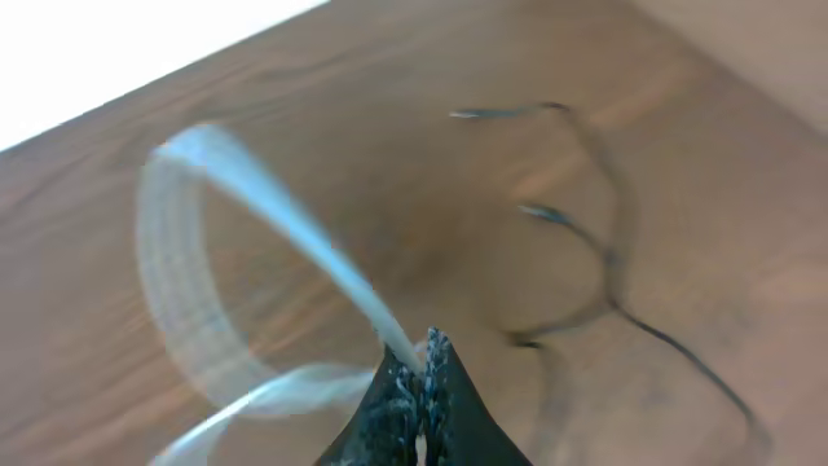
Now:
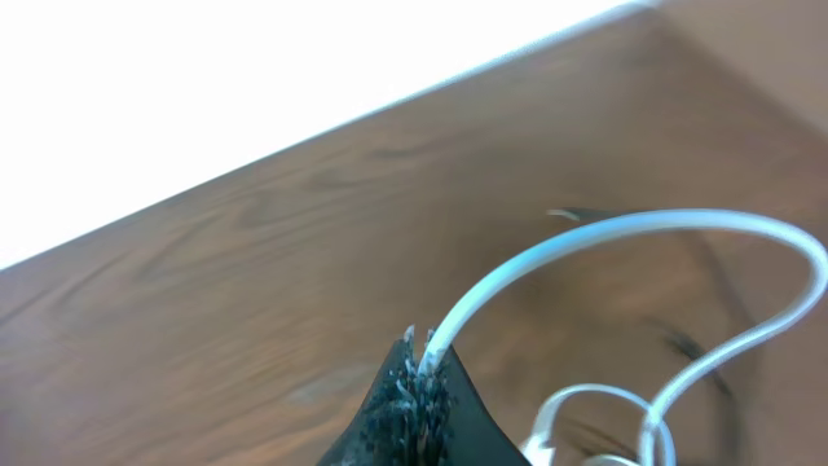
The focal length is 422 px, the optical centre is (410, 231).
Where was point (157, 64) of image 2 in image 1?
out of view
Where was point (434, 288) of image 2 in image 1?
[345, 197]
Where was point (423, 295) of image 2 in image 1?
[335, 206]
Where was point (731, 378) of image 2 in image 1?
[620, 234]
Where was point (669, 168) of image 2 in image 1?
[554, 64]
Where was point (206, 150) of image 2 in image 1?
[58, 80]
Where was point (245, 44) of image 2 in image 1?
out of view
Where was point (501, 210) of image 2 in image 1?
[404, 116]
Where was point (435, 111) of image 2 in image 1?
[326, 28]
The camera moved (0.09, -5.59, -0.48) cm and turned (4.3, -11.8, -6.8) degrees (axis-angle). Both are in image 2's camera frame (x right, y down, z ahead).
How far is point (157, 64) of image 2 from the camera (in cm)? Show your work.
Match in image 1: out of view, so can't triangulate
Estimated depth ≈ 39.9 cm
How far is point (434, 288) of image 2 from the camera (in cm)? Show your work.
Match in image 1: (345, 197)
Lens distortion: small
Without the rotation = (345, 197) rotated by (-4.3, 11.8, 6.8) degrees = (435, 227)
Parallax in y = 227 - 288 = -61 px
Pixels from centre = 227 - 231 = -4 px
Depth = (focal length * move down - pixels from centre * move ahead) / parallax = (422 * (-5.59) - (-4) * (-0.48)) / (-61) = (-2358.98 - 1.92) / (-61) = -2360.9 / (-61) = 38.7 cm
